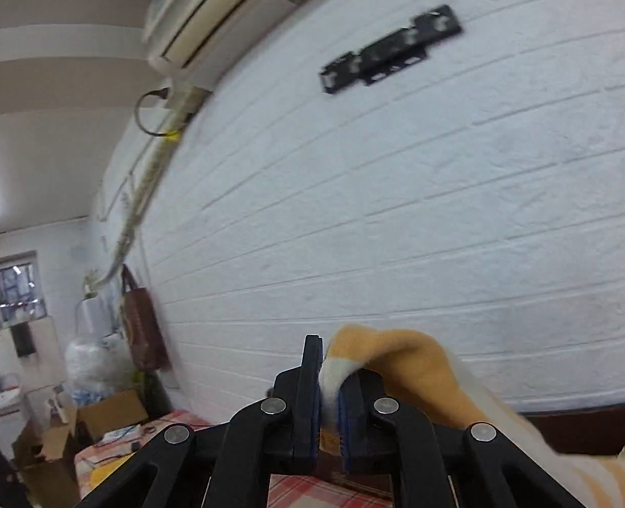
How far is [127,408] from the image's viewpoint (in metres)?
1.19

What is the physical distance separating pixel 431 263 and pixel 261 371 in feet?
1.67

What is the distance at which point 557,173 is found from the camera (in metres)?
0.30

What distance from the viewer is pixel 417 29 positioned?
35.8 cm

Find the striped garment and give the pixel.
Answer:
(408, 363)

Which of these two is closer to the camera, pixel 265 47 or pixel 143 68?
pixel 265 47

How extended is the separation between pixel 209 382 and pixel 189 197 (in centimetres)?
60.1

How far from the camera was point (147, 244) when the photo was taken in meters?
1.11

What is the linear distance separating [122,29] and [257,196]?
781 millimetres

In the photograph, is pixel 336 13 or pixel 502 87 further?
pixel 336 13

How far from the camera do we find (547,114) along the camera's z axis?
28.5 centimetres

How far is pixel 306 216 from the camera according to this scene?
560 mm

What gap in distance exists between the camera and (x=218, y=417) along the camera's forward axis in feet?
3.21

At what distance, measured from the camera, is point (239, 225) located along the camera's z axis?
690 mm

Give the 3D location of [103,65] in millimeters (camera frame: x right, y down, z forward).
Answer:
(-633, -564, 662)

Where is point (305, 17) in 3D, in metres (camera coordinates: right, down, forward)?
(-0.019, -0.457, 0.483)

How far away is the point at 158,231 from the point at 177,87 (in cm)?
50.0
